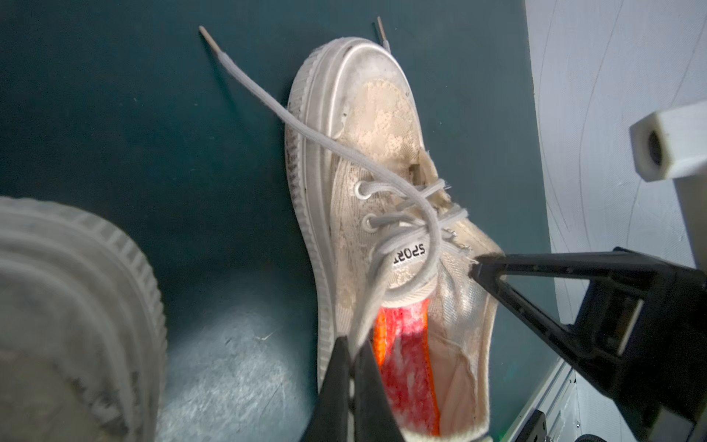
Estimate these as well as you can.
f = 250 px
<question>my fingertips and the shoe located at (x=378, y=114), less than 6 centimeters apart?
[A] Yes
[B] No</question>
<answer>[B]</answer>
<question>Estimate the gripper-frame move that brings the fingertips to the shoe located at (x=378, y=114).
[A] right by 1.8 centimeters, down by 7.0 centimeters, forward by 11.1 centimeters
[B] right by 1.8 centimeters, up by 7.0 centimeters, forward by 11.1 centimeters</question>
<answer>[B]</answer>
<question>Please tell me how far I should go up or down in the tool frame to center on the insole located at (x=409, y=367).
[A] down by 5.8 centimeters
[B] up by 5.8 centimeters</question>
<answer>[A]</answer>
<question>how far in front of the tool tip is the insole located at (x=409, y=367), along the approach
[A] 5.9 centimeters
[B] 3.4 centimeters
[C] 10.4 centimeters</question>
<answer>[B]</answer>
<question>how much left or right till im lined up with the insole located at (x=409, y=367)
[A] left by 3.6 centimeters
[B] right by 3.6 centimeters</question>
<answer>[B]</answer>
